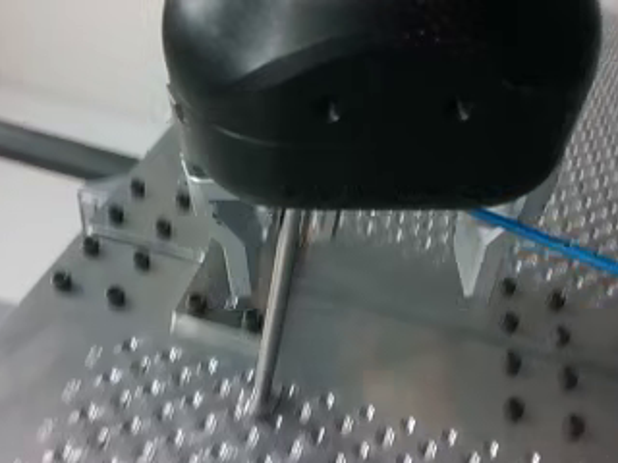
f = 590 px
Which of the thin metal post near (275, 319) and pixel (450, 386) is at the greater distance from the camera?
pixel (450, 386)
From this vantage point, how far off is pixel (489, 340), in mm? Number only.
328
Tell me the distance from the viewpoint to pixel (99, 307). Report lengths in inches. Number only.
12.0
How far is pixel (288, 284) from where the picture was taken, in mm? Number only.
225
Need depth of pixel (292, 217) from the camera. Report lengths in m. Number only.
0.208
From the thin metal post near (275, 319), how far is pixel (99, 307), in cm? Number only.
11.6
